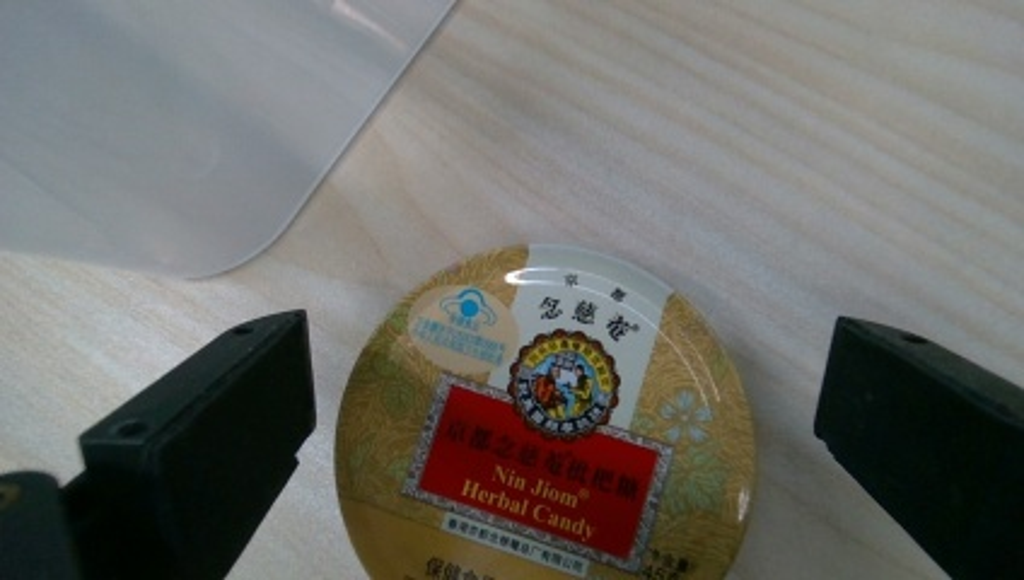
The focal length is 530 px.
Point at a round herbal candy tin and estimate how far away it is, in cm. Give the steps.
Position in the image: (544, 448)
Endpoints: (341, 413), (747, 413)
Apparent size = 747 - 341 = 406 px
Actual size ≈ 6.8 cm
Depth = focal length · actual size / apparent size = 530 · 6.8 / 406 = 8.9 cm
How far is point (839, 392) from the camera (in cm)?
8.1
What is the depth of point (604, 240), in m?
0.114
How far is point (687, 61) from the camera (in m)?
0.119
